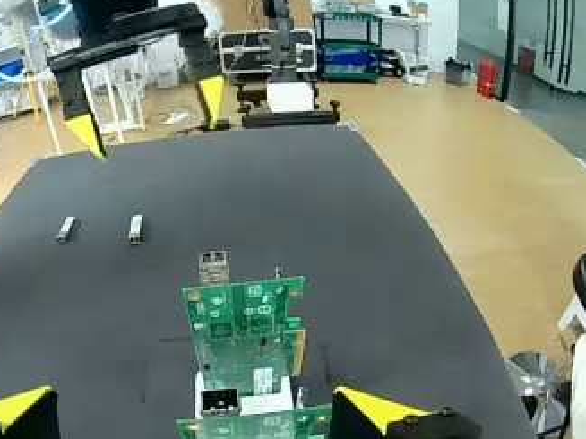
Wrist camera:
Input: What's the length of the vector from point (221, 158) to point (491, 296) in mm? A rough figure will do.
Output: 1293
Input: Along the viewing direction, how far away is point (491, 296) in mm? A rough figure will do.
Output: 1401
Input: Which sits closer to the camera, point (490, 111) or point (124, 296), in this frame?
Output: point (124, 296)
